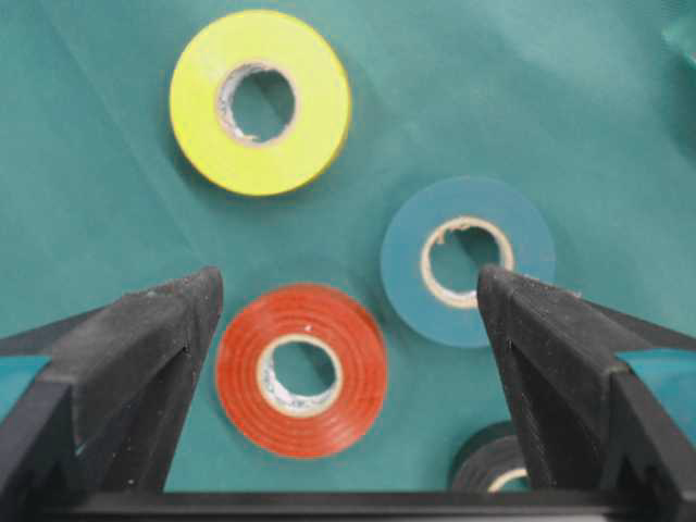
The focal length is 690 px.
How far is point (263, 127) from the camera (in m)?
0.31
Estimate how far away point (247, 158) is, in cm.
29.0
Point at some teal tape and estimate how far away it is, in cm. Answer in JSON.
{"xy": [486, 200], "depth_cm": 28.1}
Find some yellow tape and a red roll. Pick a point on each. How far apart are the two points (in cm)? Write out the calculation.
Yellow tape: at (245, 42), depth ≈ 28.5 cm
Red roll: at (298, 426), depth ≈ 30.1 cm
Gap in the image plane ≈ 16.4 cm
Depth gap = 30.1 - 28.5 = 1.6 cm
Straight-line distance = sqrt(gap in the image plane^2 + depth gap^2) = sqrt(16.4^2 + 1.6^2) = 16.5 cm
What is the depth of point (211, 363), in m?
0.32
